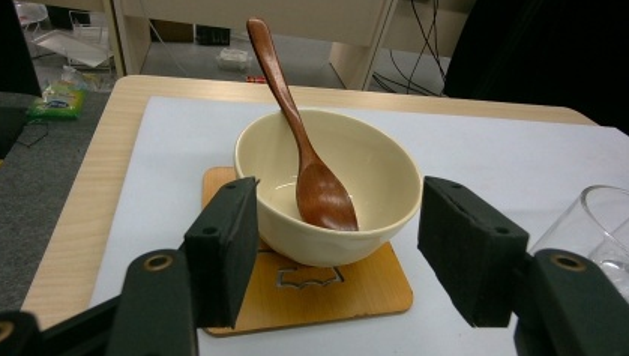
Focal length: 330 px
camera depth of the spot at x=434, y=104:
20.6 inches
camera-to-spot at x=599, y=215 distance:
9.1 inches
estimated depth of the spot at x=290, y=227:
6.6 inches
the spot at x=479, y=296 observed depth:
2.9 inches
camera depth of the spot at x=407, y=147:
14.5 inches
